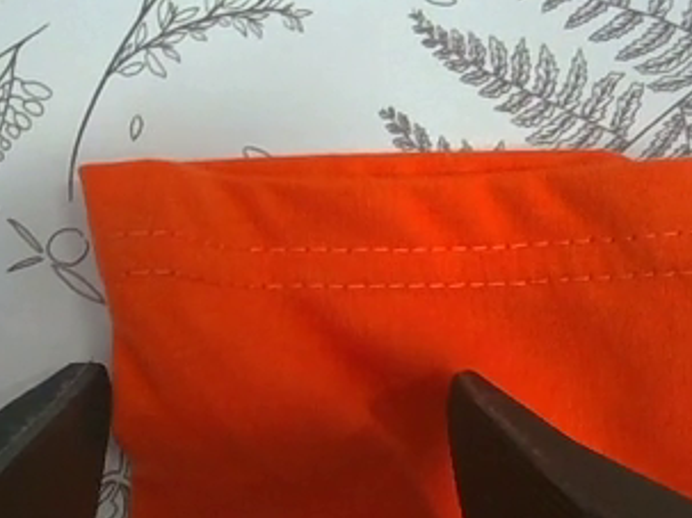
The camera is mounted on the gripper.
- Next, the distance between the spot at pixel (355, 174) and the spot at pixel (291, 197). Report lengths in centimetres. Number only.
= 1.2
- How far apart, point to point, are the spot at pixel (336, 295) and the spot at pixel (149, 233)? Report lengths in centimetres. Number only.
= 3.3
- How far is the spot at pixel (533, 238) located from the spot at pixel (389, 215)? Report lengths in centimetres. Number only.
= 2.6
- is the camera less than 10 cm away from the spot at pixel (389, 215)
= No
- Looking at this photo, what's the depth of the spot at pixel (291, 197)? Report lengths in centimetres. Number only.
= 15.3
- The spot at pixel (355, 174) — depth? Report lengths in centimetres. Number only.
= 15.6
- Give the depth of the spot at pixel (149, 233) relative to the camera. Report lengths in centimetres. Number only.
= 14.9
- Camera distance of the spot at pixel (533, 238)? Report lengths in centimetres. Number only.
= 15.9
